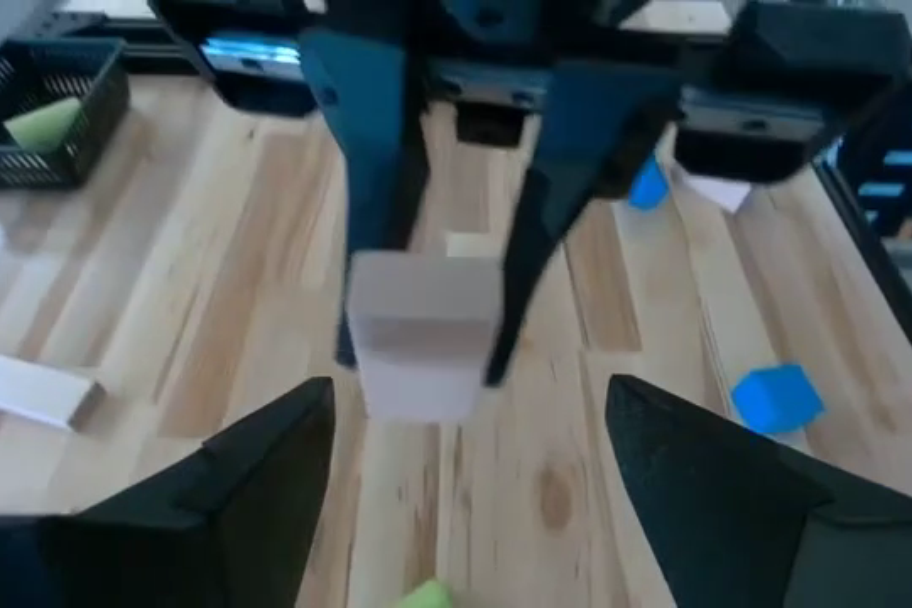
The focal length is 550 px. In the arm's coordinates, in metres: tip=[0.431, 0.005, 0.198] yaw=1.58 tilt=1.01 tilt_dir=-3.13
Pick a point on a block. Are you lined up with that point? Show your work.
Block: pixel (423, 335)
Spot straight below the gripper: (452, 601)
Offset right in the picture ~ -0.011 m
Offset up in the picture ~ 0.015 m
Picture right, in the arm's axes = (cos(yaw), sin(yaw)) = (cos(1.58), sin(1.58)) = (-0.009, 1.000)
Picture up, in the arm's axes = (-sin(yaw), cos(yaw)) = (-1.000, -0.009)
Move = offset right * picture right + offset up * picture up = -0.011 * (-0.009, 1.000) + 0.015 * (-1.000, -0.009) = (-0.015, -0.011) m
New position = tip + move = (0.431, 0.005) + (-0.015, -0.011) = (0.416, -0.006) m
Length of the move = sqrt((-0.015)**2 + (-0.011)**2) = 0.019 m
Lined up (within 0.02 m)? 0.019 < 0.02, so yes
